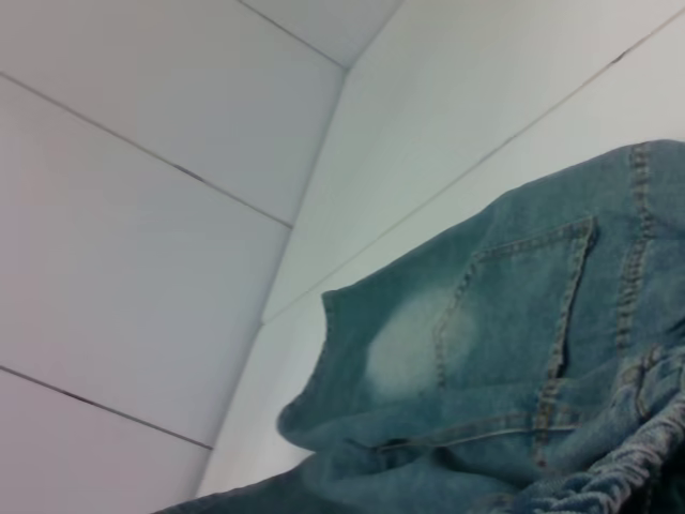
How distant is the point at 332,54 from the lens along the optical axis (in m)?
1.226

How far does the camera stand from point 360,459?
1.501ft

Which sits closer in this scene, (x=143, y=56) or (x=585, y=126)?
(x=585, y=126)

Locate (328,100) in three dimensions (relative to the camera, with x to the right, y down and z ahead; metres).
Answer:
(-0.039, -0.301, 1.224)

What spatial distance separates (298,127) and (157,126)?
25.1cm

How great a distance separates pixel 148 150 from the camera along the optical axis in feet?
3.370

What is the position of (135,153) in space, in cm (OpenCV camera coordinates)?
(-33.1, -16.5, 101.4)

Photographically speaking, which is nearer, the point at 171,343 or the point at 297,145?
the point at 171,343

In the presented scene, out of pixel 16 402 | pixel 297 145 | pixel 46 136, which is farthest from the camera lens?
pixel 297 145

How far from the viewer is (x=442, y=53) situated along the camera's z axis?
30.79 inches

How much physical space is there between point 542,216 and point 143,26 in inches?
35.77

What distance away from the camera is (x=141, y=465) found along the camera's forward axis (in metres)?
0.894

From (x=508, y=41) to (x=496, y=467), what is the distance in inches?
16.98

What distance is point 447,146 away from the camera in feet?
2.091

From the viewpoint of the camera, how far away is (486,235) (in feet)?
1.419

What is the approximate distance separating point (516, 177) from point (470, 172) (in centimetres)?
8.2

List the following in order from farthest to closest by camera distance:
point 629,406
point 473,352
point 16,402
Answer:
point 16,402 > point 473,352 > point 629,406

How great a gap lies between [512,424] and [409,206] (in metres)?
0.370

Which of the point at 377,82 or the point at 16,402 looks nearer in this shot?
the point at 16,402

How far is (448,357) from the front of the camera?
43.4cm

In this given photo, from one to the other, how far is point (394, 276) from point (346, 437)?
0.154 metres

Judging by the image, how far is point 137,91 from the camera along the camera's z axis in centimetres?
104.6

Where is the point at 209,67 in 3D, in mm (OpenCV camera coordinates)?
(-239, -329, 1120)
